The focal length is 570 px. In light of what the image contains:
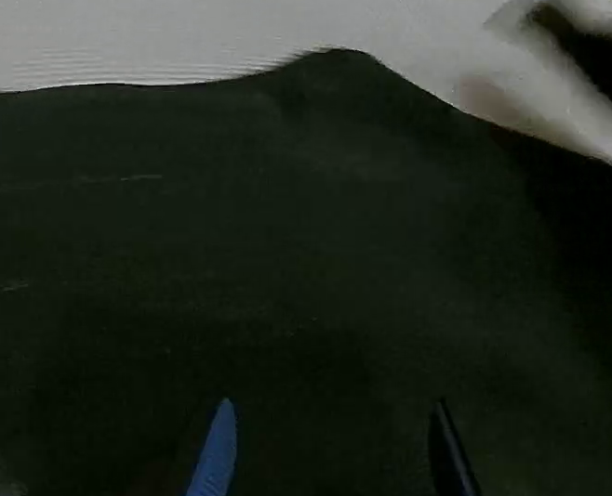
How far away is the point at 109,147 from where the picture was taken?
0.18 meters

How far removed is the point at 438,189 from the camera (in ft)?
0.78

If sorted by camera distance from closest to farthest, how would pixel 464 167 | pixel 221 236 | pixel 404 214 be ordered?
pixel 221 236 → pixel 404 214 → pixel 464 167

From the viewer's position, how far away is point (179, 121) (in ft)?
0.66

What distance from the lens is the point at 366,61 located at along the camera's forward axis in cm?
26.2

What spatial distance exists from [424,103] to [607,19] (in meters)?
0.45

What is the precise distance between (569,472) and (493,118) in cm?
20.3

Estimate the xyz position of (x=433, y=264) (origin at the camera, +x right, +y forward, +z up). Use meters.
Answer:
(0.049, 0.217, -0.006)

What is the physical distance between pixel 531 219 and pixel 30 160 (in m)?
0.21

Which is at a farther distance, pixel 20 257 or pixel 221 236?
pixel 221 236

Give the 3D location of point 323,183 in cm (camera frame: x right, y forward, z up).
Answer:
(0.6, 21.5, 2.4)

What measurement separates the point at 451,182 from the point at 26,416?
19.0cm

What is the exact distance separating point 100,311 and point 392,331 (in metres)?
0.10

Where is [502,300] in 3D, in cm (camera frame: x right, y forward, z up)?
(7.9, 22.2, -2.1)

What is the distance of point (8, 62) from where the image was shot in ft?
0.66

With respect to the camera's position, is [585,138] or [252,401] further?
[585,138]

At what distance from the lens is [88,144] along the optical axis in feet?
0.59

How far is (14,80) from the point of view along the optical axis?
0.648ft

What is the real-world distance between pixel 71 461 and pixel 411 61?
26.8 cm

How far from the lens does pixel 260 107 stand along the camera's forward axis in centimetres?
22.1

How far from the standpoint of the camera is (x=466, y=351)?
200 mm

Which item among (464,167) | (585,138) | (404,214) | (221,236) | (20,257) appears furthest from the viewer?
(585,138)
